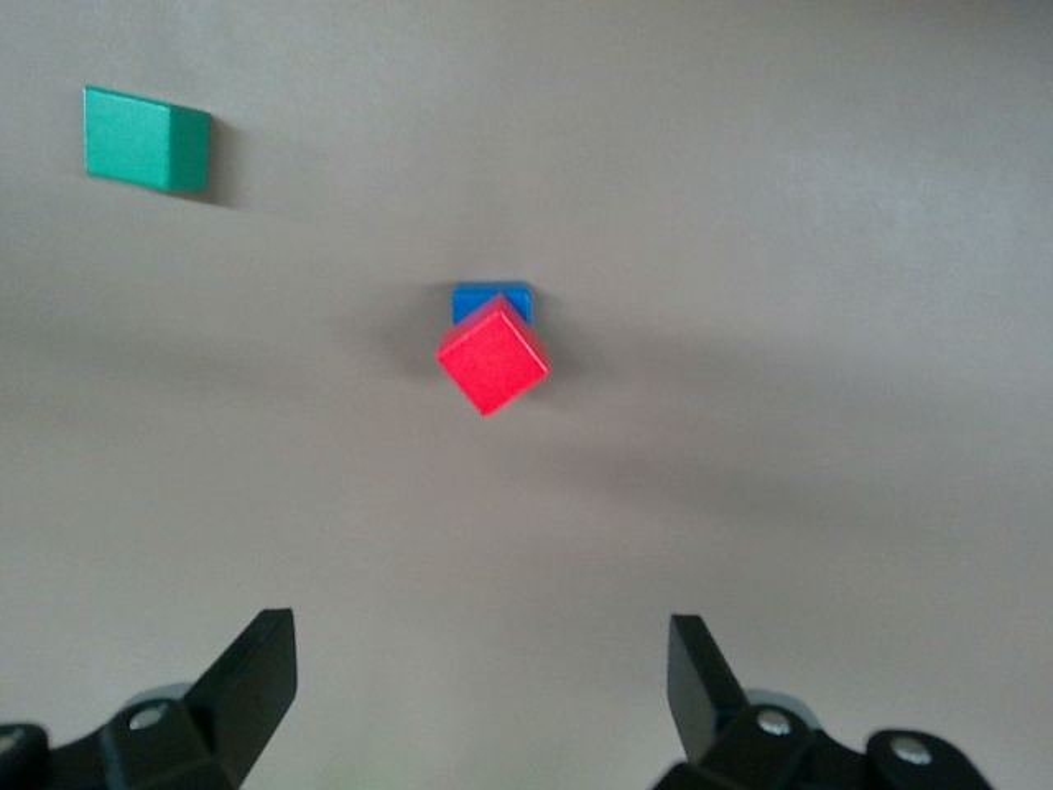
need width of the red block located at (491, 353)
Give it in inches.
Approximately 2.1 in
